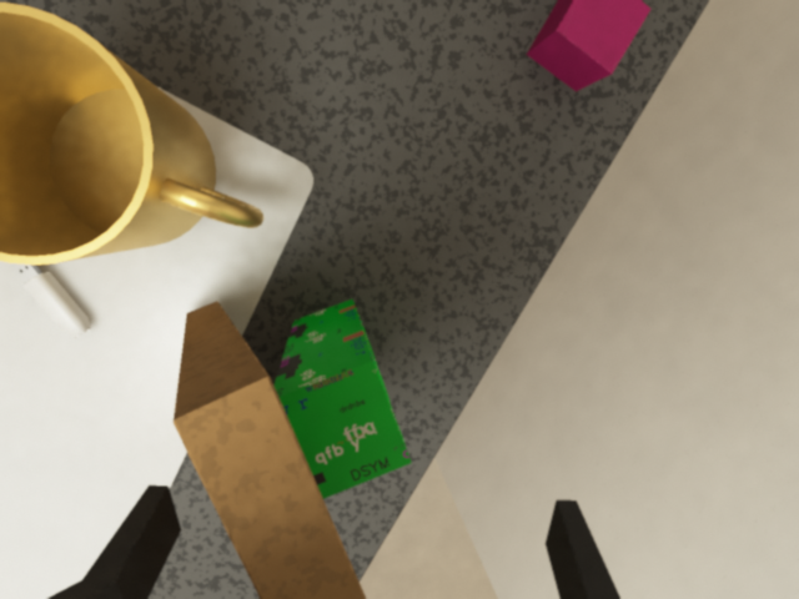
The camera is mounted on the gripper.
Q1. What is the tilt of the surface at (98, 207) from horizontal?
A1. 0°

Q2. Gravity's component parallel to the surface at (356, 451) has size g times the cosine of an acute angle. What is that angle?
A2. 90°

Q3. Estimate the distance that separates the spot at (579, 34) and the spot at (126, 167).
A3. 255 mm

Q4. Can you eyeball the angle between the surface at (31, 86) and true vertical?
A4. 0°

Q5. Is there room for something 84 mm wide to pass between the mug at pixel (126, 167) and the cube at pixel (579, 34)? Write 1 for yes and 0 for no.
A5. 1

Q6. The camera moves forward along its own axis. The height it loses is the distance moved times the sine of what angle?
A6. 77°

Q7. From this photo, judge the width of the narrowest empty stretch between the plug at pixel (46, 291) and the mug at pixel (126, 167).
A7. 30 mm

